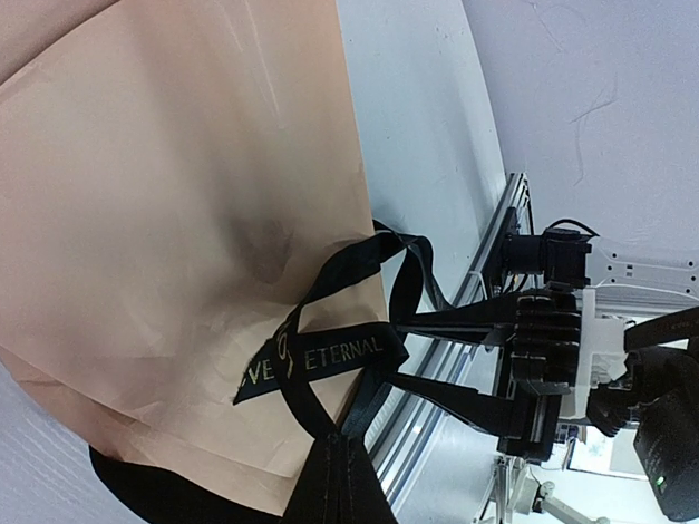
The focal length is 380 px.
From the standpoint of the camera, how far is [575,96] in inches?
20.21

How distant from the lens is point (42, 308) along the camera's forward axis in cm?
9.1

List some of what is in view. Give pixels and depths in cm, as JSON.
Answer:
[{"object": "paper", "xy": [163, 197], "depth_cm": 12.5}]

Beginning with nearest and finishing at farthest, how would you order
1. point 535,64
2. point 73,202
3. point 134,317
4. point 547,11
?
point 73,202 → point 134,317 → point 547,11 → point 535,64

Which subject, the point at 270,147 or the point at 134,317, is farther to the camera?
the point at 270,147

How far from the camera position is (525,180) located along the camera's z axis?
25.96 inches

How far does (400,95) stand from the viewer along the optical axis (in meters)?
0.34

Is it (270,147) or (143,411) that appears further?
(270,147)

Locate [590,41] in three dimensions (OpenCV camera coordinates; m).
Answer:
(0.382, -0.344, 0.445)

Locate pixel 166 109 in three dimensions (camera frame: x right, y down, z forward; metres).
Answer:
(-0.066, -0.055, 0.119)

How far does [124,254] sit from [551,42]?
646mm

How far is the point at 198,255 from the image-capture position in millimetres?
143

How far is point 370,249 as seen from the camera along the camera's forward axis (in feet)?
0.81

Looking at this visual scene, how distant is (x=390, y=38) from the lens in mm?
320

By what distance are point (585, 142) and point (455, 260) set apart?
1.194ft

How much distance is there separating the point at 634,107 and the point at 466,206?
36.4 centimetres

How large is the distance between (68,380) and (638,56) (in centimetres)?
72.7

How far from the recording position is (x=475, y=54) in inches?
20.65
